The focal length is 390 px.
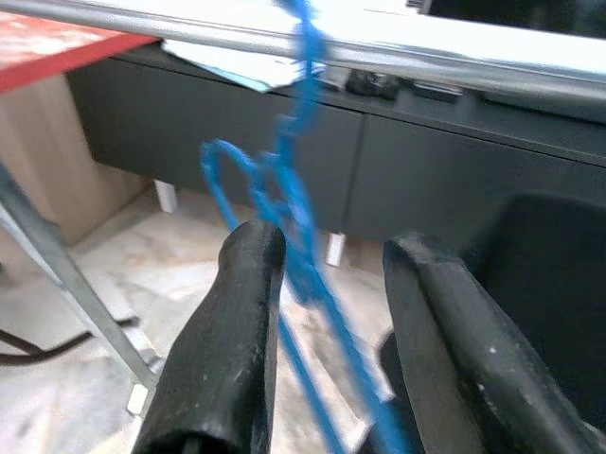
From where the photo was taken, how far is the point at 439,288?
69mm

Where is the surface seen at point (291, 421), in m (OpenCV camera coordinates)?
(-0.031, 0.415, 0.828)

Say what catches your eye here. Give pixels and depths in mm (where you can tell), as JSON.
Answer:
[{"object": "blue hanger", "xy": [303, 235]}, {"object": "rail", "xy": [425, 53], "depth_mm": 120}]

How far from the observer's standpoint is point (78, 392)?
2.802 ft

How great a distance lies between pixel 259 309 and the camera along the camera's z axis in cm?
6.4

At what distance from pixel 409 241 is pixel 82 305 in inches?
17.20

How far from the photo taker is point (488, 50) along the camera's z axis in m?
0.115

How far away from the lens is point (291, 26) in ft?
0.409

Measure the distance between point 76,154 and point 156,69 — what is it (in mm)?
420

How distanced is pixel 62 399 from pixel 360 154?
84.0 cm

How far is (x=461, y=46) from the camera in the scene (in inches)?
4.58

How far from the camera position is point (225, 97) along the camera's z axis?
2.748ft

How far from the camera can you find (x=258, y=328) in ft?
0.200

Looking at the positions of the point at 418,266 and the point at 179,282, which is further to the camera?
the point at 179,282

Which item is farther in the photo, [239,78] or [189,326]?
[239,78]

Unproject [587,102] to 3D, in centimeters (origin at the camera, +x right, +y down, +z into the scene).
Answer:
(8.7, -3.9, 11.8)

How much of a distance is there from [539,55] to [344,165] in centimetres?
74.6

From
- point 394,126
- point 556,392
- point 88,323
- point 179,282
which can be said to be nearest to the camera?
point 556,392
